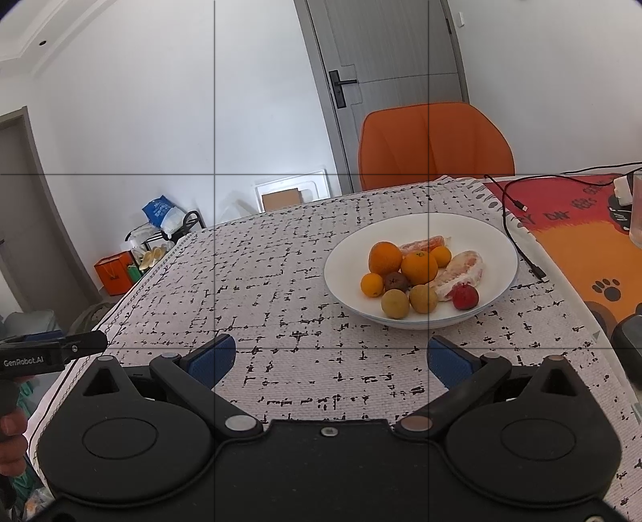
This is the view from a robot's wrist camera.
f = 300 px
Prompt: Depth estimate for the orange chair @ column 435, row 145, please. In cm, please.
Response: 80.9 centimeters

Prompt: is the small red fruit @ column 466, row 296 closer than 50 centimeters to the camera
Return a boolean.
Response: true

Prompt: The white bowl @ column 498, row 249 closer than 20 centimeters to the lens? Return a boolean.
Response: false

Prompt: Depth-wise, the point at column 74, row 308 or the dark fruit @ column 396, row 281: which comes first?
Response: the dark fruit @ column 396, row 281

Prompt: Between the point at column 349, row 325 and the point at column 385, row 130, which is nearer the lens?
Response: the point at column 349, row 325

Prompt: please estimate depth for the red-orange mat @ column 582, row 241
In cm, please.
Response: 30.7 centimeters

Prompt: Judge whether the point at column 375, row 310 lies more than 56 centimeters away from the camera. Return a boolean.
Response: false

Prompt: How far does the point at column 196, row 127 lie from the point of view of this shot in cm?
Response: 167.4 centimeters

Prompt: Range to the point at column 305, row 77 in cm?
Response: 149.7 centimeters

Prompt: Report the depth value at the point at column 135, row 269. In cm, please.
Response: 200.5 centimeters

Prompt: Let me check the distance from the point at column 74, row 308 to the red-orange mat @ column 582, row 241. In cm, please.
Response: 317.0 centimeters

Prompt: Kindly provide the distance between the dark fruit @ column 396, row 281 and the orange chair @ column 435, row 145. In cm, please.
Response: 68.6 centimeters

